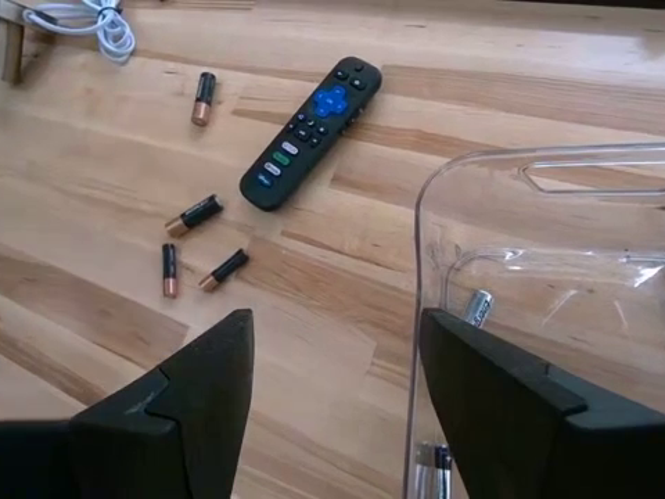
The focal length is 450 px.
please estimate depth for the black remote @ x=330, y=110 ~342 millimetres
